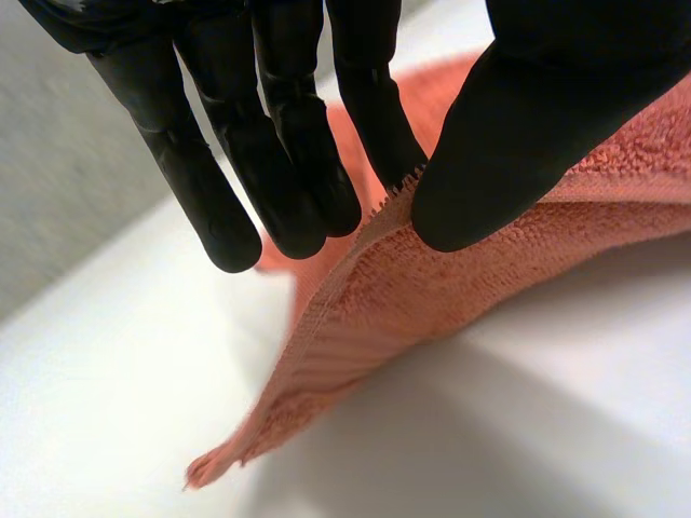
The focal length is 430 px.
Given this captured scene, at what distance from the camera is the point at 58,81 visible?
0.531 m

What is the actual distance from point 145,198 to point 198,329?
1.342ft

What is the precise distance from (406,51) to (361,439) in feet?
1.797

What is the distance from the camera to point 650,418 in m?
0.151

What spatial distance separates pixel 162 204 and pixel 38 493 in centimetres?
44.9

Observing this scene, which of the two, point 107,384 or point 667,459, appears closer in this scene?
point 667,459

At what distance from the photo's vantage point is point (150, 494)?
203 mm

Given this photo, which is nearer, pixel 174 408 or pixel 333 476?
pixel 333 476

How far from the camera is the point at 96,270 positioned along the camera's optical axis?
52.2cm

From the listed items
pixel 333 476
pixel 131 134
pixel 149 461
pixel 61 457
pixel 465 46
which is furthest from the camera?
pixel 131 134

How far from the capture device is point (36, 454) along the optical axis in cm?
26.6

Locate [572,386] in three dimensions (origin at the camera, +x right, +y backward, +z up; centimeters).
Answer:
(9.0, -16.8, -5.0)

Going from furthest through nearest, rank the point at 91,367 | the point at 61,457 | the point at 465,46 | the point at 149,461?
1. the point at 465,46
2. the point at 91,367
3. the point at 61,457
4. the point at 149,461

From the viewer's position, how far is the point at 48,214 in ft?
1.842

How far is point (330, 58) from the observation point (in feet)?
2.333

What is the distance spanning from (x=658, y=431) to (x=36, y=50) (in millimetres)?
687

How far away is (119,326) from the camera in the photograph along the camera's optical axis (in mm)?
353

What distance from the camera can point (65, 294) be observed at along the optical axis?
1.694 feet

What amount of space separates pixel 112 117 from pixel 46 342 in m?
0.321

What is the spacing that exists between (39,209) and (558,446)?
0.644 meters

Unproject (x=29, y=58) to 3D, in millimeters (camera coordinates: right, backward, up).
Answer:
(-385, -511, 248)

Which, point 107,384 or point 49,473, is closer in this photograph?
point 49,473

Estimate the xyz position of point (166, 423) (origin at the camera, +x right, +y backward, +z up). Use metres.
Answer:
(-0.099, -0.232, -0.089)
